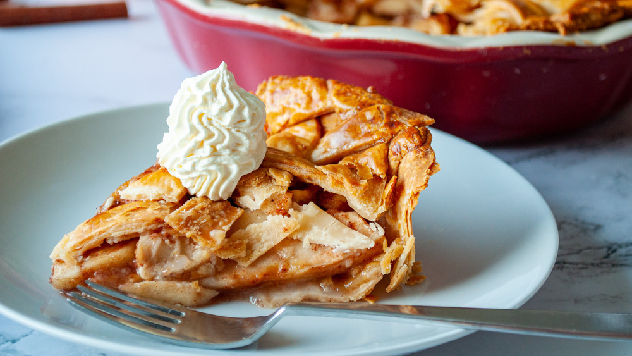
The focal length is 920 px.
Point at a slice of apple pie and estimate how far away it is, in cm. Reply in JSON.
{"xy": [271, 208], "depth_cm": 30.4}
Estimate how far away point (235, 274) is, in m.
0.300
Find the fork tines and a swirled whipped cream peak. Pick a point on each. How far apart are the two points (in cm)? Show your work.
Fork tines: at (126, 310), depth ≈ 27.8 cm
Swirled whipped cream peak: at (213, 134), depth ≈ 29.7 cm
Difference in the image plane ≈ 5.9 cm
Depth difference = 29.7 - 27.8 = 1.9 cm
Distance = √(difference in the image plane² + depth difference²) = √(5.9² + 1.9²) = 6.2 cm
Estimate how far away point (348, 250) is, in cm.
29.8
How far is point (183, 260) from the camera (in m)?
0.295
